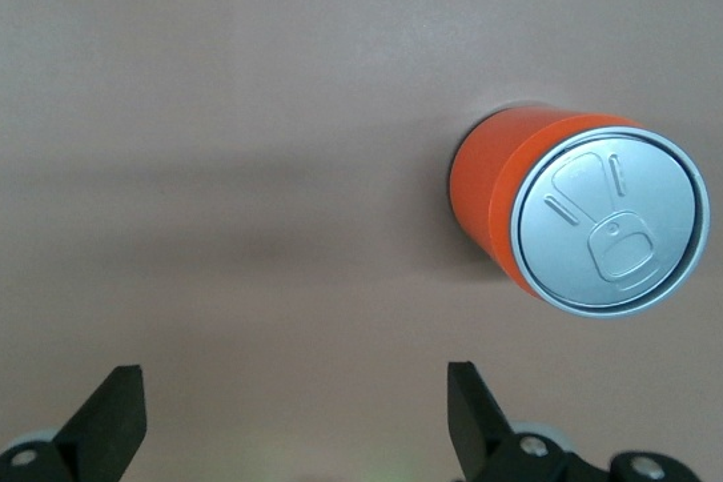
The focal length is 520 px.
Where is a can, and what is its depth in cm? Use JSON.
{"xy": [586, 204], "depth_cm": 42.5}
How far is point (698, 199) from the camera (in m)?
0.425
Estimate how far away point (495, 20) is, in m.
0.596
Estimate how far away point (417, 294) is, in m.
0.661
